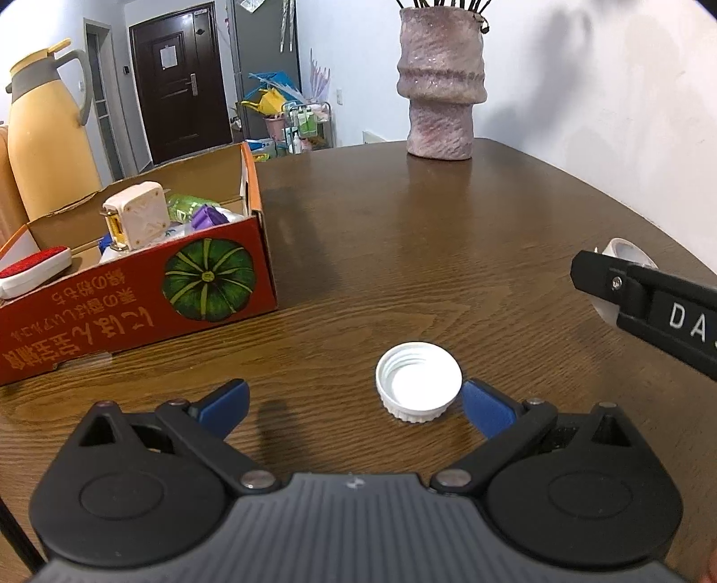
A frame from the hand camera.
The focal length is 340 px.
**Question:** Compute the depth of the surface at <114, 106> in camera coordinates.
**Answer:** roughly 100.8 in

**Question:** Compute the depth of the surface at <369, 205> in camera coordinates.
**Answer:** roughly 13.4 in

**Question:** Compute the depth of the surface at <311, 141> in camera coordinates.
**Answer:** roughly 72.2 in

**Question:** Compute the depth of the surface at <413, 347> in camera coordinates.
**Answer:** roughly 6.7 in

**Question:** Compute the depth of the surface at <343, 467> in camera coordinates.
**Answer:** roughly 5.4 in

